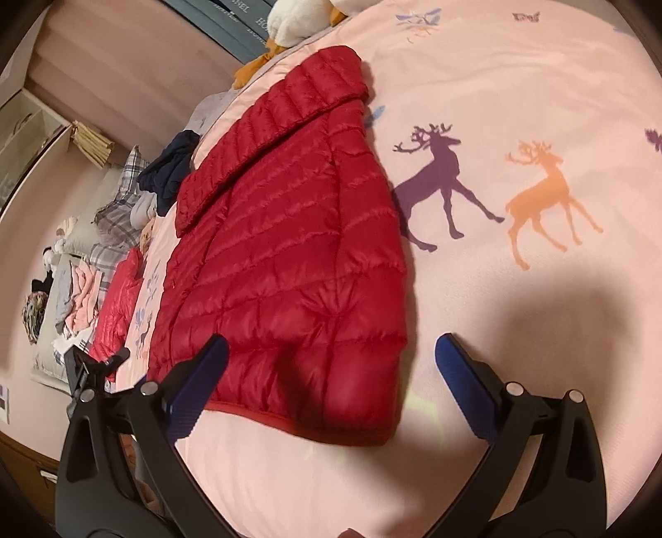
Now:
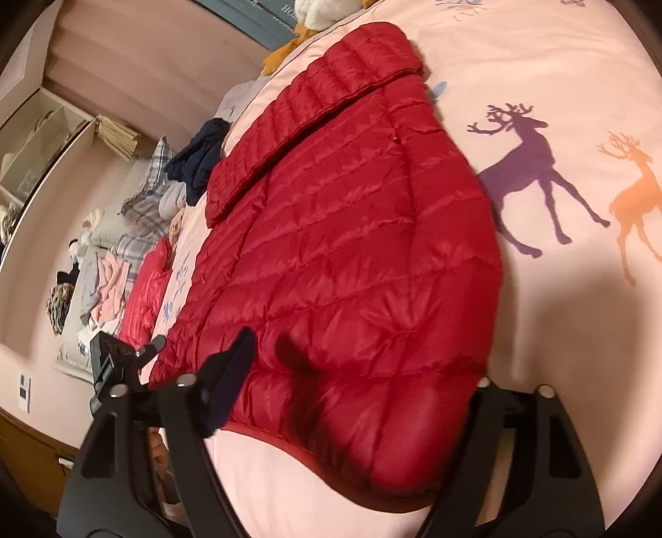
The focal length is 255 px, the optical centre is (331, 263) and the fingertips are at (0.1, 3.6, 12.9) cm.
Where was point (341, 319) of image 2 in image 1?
[285, 306]
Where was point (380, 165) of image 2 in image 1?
[316, 184]
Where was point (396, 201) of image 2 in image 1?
[326, 216]
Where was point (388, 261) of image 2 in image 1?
[319, 265]
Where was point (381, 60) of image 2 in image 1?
[330, 86]
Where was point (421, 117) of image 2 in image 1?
[353, 141]
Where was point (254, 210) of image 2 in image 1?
[217, 221]
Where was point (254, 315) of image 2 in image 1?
[214, 308]
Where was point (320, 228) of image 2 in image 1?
[267, 236]
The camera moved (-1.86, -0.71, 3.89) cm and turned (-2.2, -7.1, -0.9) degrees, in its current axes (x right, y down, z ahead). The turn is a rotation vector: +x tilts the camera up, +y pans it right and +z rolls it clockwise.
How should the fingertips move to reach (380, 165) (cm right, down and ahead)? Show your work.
Same point in image 1: (316, 184)
Lens distortion: too large to triangulate
Depth by eye ~ 15.6 cm
Right of the camera ~ 3.2 cm
Down from the camera ~ -6.4 cm
From the fingertips = (right, down, depth) - fingertips = (3.2, -6.4, 15.6) - (0.1, 3.6, 12.9) = (3.1, -10.0, 2.7) cm
Between the fingers? no
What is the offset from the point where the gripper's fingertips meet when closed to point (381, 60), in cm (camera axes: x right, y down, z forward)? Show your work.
Same point in image 1: (330, 86)
Lens distortion: too large to triangulate
Depth by eye ~ 19.7 cm
Right of the camera ~ 5.1 cm
Down from the camera ~ -20.9 cm
From the fingertips = (right, down, depth) - fingertips = (5.1, -20.9, 19.7) - (0.1, 3.6, 12.9) = (5.0, -24.5, 6.8) cm
Between the fingers? no
